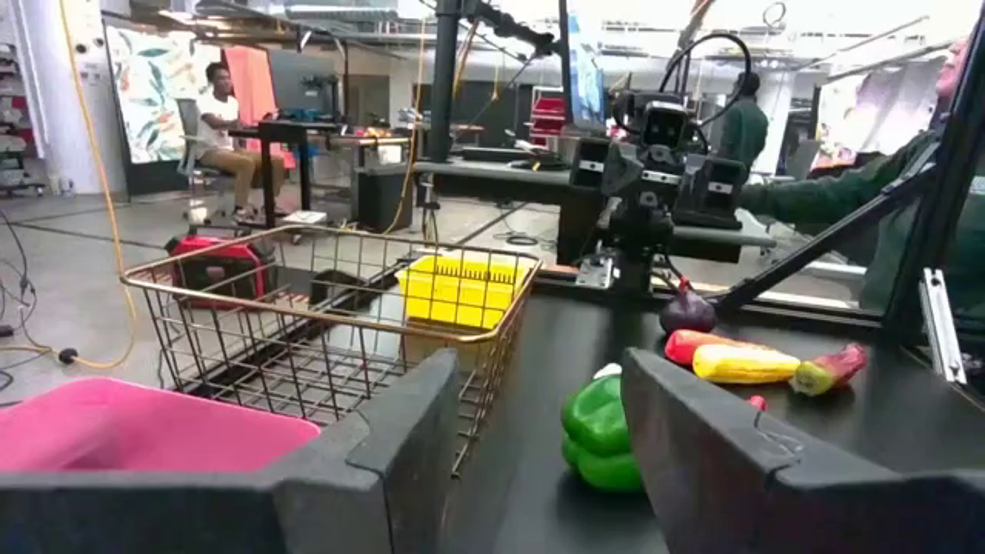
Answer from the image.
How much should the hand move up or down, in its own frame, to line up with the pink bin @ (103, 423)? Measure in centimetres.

14.6 cm down

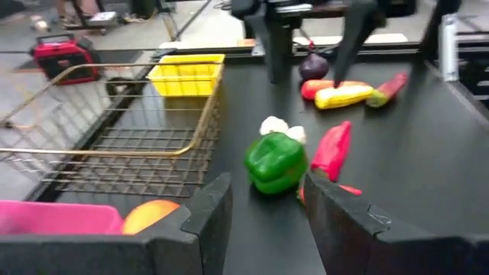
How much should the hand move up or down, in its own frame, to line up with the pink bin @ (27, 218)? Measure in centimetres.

14.4 cm down

